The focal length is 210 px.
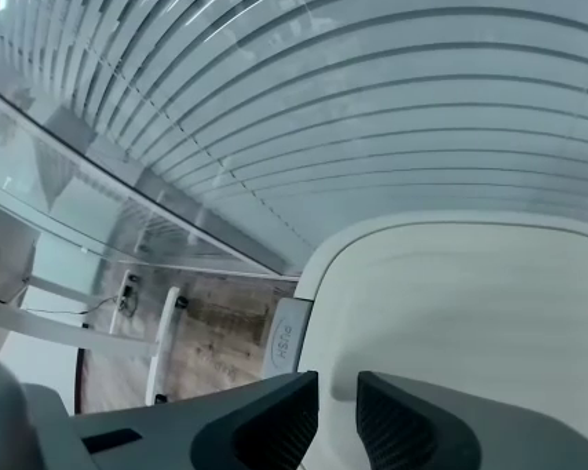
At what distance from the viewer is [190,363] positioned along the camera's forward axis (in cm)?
66.6

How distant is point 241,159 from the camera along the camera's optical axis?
0.21m

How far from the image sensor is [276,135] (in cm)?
17.2

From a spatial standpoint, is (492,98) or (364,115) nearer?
(492,98)

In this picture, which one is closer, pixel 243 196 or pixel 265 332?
pixel 243 196

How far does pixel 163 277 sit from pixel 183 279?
21.5 centimetres

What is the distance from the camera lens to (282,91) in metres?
0.14

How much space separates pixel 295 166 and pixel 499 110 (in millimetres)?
166

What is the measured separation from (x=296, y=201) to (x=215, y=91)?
139 mm

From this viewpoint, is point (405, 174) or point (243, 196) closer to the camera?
point (405, 174)

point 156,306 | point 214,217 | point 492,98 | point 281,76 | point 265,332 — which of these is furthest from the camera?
point 156,306

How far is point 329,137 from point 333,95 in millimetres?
34

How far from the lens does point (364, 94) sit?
0.12 m

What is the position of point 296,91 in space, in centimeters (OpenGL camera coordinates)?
(-0.2, 9.7, -13.2)

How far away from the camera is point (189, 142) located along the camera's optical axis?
20.9 centimetres

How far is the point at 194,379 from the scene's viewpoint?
24.71 inches

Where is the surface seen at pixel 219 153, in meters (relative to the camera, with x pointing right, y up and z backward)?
(-0.077, 0.082, -0.213)

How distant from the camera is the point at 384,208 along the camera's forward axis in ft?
0.68

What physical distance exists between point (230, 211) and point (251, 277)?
35.8cm

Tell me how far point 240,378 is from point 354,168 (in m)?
0.63

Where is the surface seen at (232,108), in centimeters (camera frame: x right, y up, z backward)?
(-5.2, 10.0, -16.0)

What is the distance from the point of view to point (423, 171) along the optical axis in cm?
14.6

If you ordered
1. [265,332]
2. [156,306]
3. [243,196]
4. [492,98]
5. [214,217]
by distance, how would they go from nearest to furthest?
1. [492,98]
2. [243,196]
3. [214,217]
4. [265,332]
5. [156,306]
